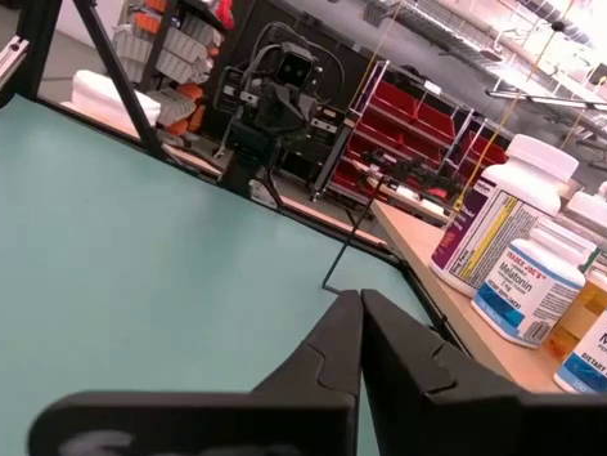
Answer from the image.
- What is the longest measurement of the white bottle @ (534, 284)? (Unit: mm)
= 80
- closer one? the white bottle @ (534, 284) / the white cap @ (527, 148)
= white bottle
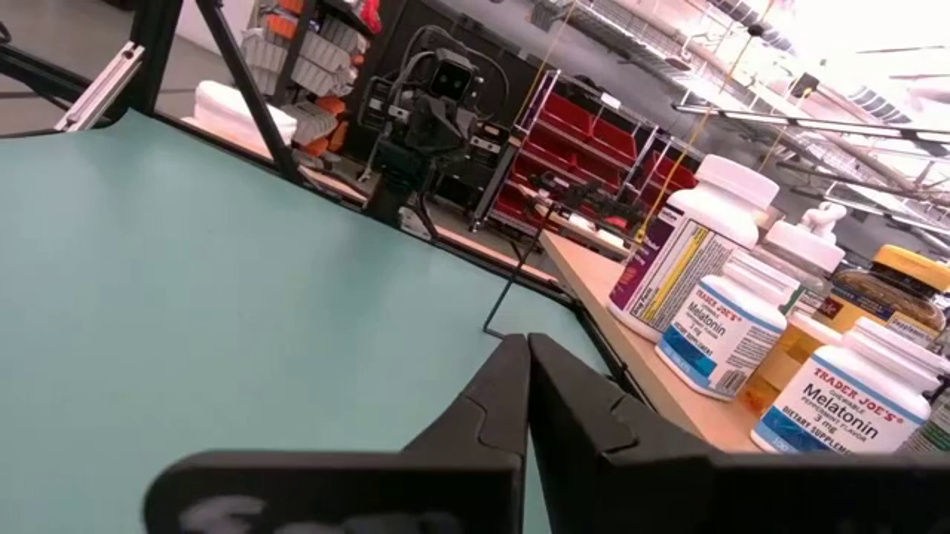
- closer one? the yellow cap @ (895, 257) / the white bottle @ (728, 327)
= white bottle
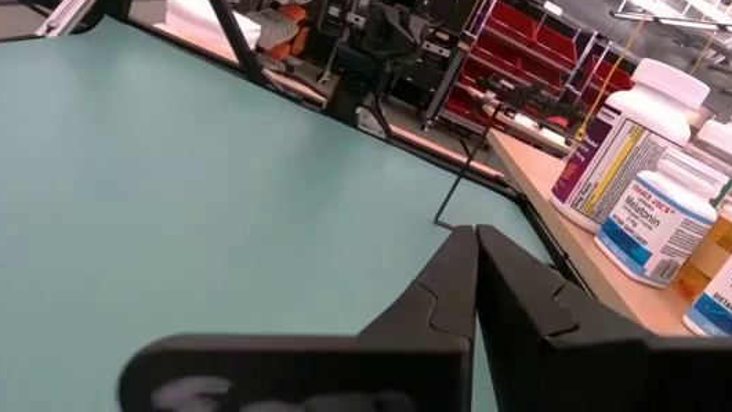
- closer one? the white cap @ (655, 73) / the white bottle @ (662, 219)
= white bottle
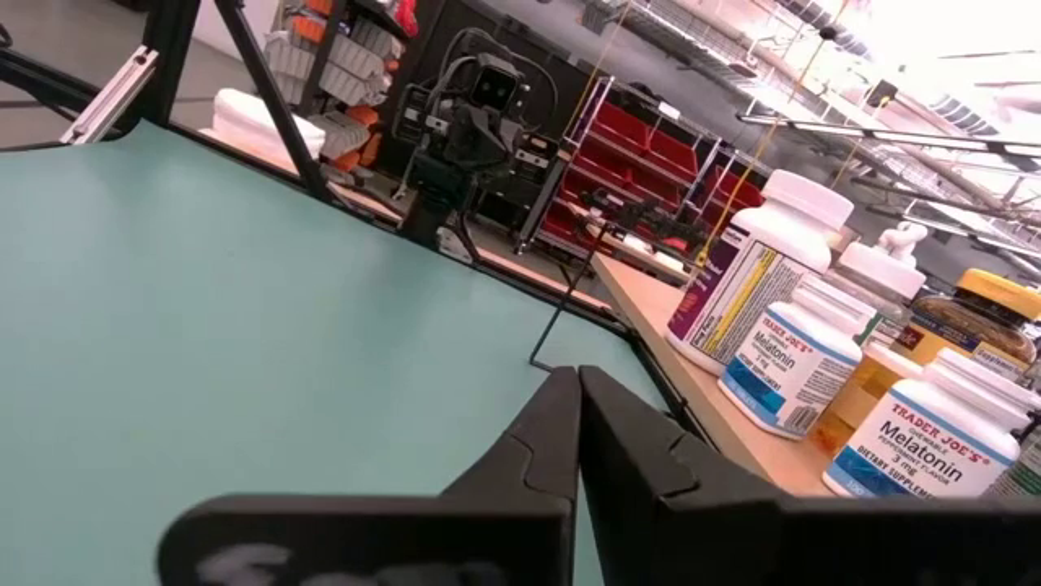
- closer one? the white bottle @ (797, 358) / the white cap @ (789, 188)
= white bottle
